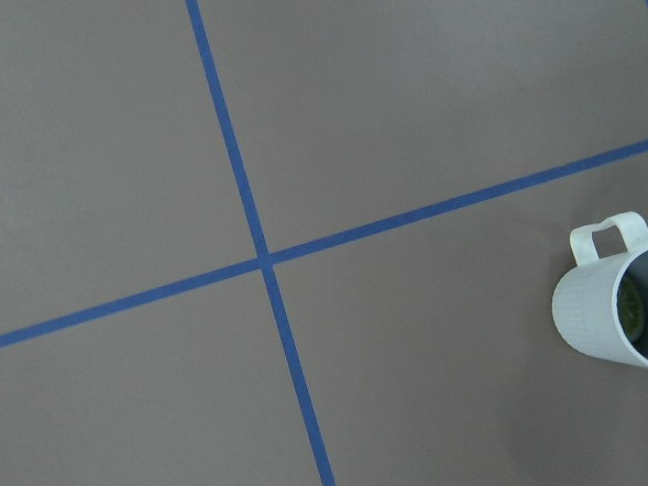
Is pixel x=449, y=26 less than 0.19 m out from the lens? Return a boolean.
False
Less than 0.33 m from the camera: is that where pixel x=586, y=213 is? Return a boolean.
False
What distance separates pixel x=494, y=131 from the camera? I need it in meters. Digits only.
0.446
